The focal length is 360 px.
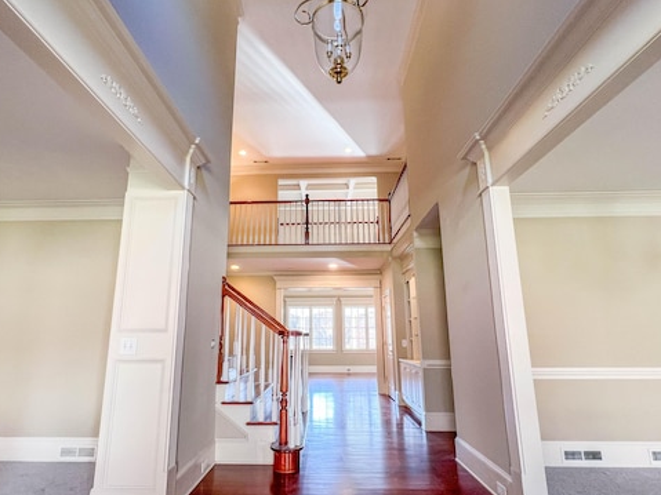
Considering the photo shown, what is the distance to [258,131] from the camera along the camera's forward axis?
6.73 metres

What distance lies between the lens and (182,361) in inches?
94.1

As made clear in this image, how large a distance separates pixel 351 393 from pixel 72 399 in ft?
15.8

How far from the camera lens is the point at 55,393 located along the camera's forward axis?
10.8 ft

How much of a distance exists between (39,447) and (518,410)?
4.14m

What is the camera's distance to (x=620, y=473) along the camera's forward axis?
3.05 m

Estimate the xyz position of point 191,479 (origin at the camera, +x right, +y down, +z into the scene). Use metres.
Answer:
(-1.03, 1.70, 2.47)

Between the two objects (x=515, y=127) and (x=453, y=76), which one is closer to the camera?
(x=515, y=127)

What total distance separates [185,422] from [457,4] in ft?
13.4

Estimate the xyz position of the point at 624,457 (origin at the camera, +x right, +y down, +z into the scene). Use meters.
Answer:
(2.59, 1.87, 3.24)

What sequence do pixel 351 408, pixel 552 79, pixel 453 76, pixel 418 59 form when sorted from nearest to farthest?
pixel 552 79, pixel 453 76, pixel 418 59, pixel 351 408

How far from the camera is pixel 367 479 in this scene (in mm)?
2734

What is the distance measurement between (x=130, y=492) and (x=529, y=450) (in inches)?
96.2

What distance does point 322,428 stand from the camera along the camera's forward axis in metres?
4.27

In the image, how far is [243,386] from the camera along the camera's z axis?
10.9 feet

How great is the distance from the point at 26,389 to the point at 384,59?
5.75 m

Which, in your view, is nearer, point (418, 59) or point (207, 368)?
point (207, 368)

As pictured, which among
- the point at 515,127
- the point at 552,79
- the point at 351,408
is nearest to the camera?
the point at 552,79

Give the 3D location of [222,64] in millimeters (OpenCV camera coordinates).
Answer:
(-1077, -1796, 3525)

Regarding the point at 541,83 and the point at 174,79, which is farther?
the point at 174,79

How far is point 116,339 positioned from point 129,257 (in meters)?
0.56

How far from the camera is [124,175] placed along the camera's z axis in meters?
3.05

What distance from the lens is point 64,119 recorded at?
2.22 m
